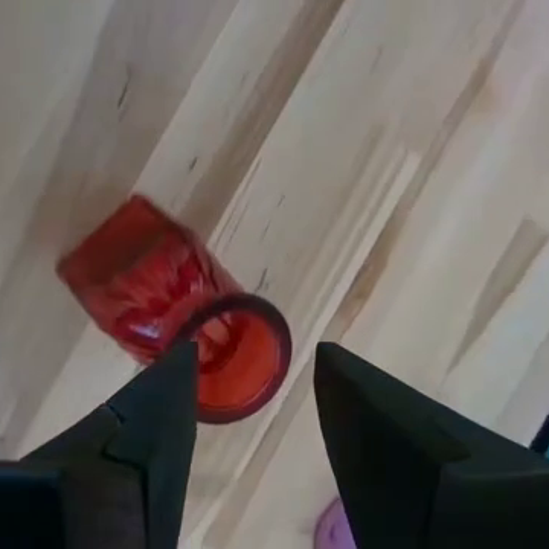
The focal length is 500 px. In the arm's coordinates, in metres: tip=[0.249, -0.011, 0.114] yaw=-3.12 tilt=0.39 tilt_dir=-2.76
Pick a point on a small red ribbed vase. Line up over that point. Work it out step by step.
Small red ribbed vase: at (162, 298)
Where the gripper would land: (140, 264)
Gap right in the image ≈ -0.010 m (measured parallel to the ground, though from here the point appears right of the landing spot)
Gap up in the image ≈ 0.004 m
Image right, in the arm's axes = (cos(yaw), sin(yaw)) = (cos(-3.12), sin(-3.12)) = (-1.000, -0.022)
Image up, in the arm's axes = (-sin(yaw), cos(yaw)) = (0.022, -1.000)
Move = gap right × image right + gap up × image up = -0.010 × (-1.000, -0.022) + 0.004 × (0.022, -1.000) = (0.010, -0.004) m
Target = tip + move = (0.249, -0.011) + (0.010, -0.004) = (0.259, -0.015) m
Distance to move = √(0.010² + (-0.004)²) = 0.011 m
Lined up already (within 0.02 m)? 0.011 < 0.02, so yes
